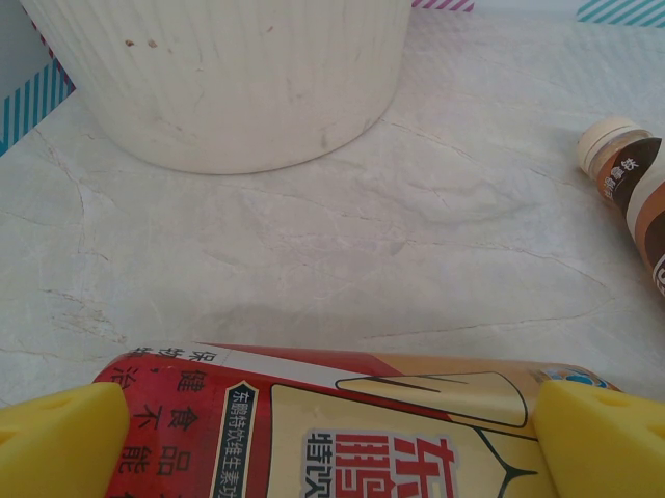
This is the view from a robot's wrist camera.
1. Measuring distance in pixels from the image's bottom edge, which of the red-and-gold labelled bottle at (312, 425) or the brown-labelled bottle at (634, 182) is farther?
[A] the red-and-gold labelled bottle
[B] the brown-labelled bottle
B
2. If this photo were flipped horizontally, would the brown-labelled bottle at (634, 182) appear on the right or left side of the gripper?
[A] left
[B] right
A
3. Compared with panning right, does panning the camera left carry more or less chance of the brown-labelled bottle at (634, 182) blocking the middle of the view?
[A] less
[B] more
A
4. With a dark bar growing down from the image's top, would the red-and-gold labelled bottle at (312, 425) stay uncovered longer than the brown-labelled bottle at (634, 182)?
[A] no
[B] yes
B
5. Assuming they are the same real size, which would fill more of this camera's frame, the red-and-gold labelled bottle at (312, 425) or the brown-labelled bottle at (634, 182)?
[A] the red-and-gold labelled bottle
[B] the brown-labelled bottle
A
